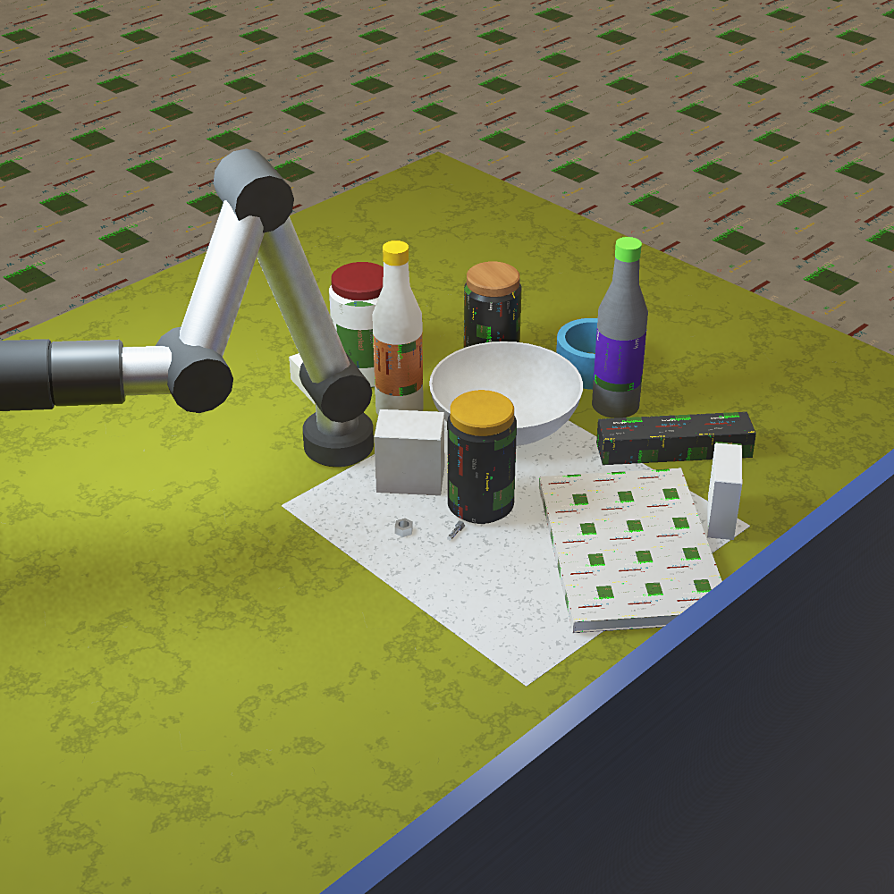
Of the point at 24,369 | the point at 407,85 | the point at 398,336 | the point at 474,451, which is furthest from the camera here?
the point at 407,85

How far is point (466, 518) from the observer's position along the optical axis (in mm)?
1689

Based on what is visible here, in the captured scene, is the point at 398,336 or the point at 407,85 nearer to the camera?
the point at 398,336

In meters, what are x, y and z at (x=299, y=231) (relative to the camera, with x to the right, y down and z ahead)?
(-0.222, -0.324, 2.249)

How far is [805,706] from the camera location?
4.566 feet

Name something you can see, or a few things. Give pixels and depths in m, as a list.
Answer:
- box (409, 452): 1.703 m
- jar (492, 304): 1.869 m

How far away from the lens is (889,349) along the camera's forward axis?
12.185 feet

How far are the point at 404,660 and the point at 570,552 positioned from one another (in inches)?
9.18

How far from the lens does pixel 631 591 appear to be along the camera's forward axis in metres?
1.582

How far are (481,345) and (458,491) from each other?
277mm

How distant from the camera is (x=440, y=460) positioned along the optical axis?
1.706m

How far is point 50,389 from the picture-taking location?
1500 millimetres

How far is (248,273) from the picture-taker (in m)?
1.552

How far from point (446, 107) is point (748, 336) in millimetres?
3042

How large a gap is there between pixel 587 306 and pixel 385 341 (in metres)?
0.401

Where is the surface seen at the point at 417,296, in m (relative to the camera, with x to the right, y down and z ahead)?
(-0.042, -0.212, 2.098)

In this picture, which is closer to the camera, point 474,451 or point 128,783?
point 128,783

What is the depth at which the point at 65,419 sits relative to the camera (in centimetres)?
186.1
